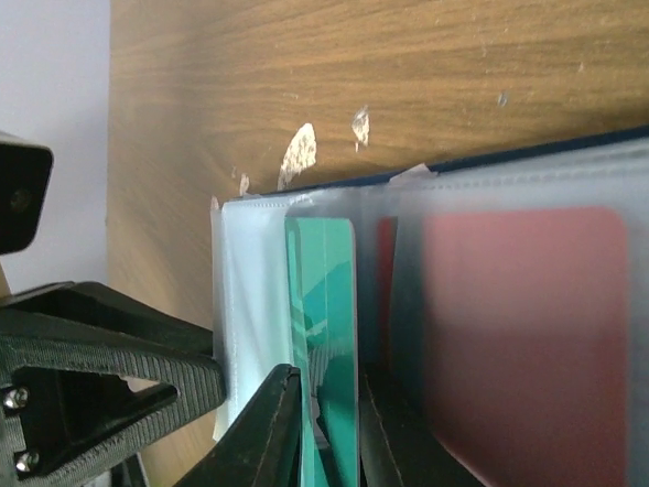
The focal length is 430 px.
Which is farther out, the spot at (174,9) or the spot at (450,46)?
the spot at (174,9)
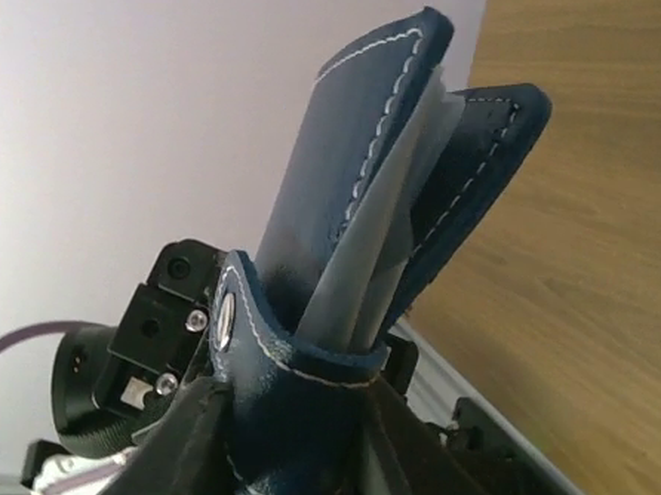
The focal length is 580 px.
Which is farther out, the spot at (160,125) or the spot at (378,301)?
the spot at (160,125)
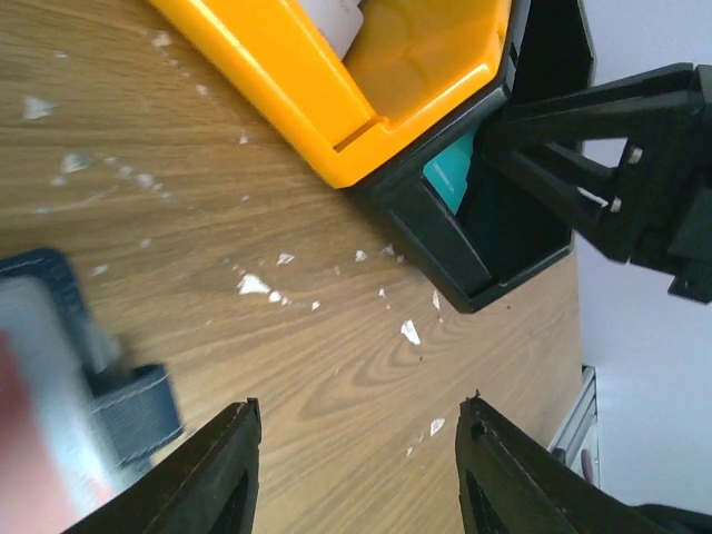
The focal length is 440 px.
Which is farther out, the spot at (41,214) or the spot at (679,415)?
the spot at (679,415)
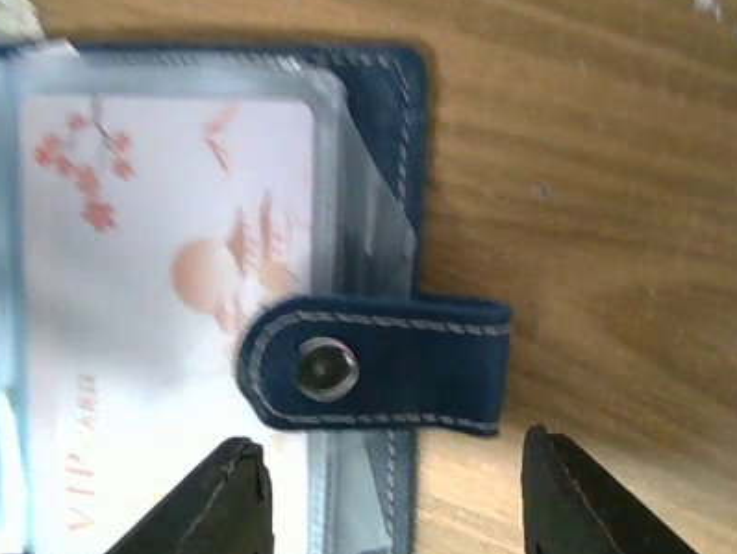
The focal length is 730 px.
Which is farther out, the spot at (673,100) or the spot at (6,225)?
the spot at (6,225)
